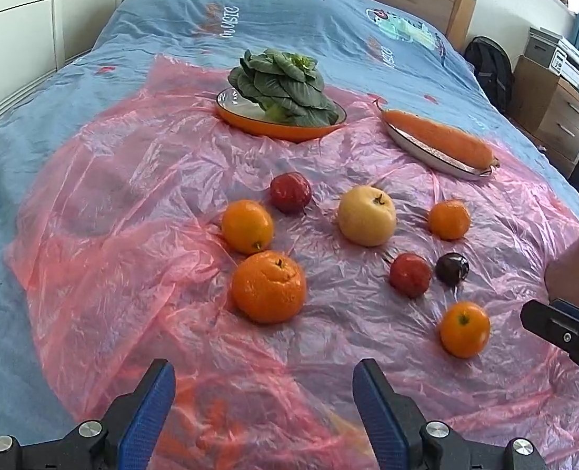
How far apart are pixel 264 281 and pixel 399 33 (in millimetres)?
1257

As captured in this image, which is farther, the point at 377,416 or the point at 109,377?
the point at 109,377

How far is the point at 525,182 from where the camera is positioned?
17.10 inches

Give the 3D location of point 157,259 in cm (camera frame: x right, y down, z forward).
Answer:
(-8.0, 1.4, 18.6)

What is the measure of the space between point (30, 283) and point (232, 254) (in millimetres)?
142

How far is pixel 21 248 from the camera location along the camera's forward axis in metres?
0.180

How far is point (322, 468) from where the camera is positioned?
132mm

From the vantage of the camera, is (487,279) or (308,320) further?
(487,279)

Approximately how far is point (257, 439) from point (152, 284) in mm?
104

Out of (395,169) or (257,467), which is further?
(395,169)

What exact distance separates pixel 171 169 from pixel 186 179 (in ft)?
0.064

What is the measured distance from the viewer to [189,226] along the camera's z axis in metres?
0.223

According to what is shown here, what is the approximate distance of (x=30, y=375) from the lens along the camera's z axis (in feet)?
0.425

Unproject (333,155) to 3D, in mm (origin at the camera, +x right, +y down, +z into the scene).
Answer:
(47, -86, 338)

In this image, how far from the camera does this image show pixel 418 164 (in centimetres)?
39.3

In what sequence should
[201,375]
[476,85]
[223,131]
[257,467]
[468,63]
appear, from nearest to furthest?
1. [257,467]
2. [201,375]
3. [223,131]
4. [476,85]
5. [468,63]

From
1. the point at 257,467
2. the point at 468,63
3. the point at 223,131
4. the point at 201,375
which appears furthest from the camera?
the point at 468,63

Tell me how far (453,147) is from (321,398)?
1.342 ft

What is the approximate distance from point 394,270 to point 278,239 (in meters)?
0.090

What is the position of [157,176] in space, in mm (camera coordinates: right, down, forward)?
(-110, -52, 256)

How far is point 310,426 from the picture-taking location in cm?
14.7

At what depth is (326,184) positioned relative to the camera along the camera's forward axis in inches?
11.97

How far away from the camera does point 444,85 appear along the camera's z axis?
991mm
